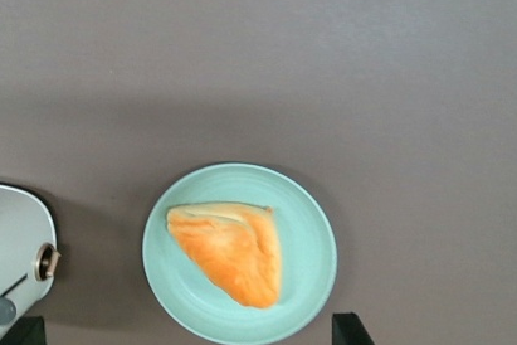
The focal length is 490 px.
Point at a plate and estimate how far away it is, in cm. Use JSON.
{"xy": [198, 305], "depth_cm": 53.0}
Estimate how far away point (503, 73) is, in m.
0.460
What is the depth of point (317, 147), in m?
0.493
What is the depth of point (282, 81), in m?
0.486
